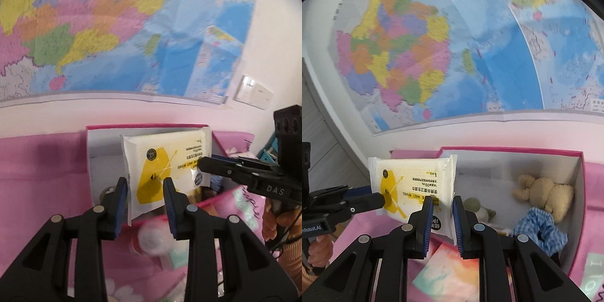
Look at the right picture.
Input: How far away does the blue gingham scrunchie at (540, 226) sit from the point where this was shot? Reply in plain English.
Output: It's about 6.0 inches away.
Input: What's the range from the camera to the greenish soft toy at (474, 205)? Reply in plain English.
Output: Roughly 8.0 inches.
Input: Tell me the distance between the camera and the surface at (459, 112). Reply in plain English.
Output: The surface at (459, 112) sits about 11.8 inches away.
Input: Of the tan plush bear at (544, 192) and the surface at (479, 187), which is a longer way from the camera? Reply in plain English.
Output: It's the surface at (479, 187).
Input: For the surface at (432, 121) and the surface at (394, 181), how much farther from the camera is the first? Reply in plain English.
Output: 8.6 inches, approximately.
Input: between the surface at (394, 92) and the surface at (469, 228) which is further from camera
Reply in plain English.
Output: The more distant is the surface at (394, 92).
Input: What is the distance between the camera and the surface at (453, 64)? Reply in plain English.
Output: I'd estimate 8.9 inches.
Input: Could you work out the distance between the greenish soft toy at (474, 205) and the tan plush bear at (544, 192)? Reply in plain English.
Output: The distance is about 4.7 inches.
